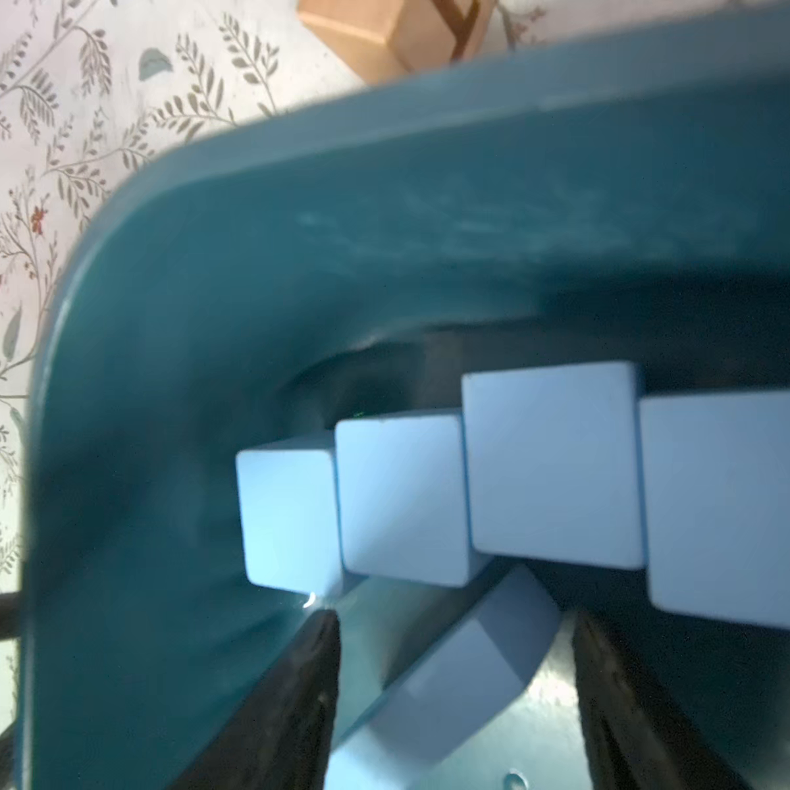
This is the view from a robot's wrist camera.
Putting the light-blue block @ (x=767, y=470) and the blue block @ (x=398, y=453) in a lunchbox without changing their sideways order in the image, on which side does the blue block @ (x=398, y=453) end up: left or right?
Left.

Moving leftward in the image from the light-blue block @ (x=767, y=470), is the gripper heading away from or toward the blue block @ (x=398, y=453)?
Toward.

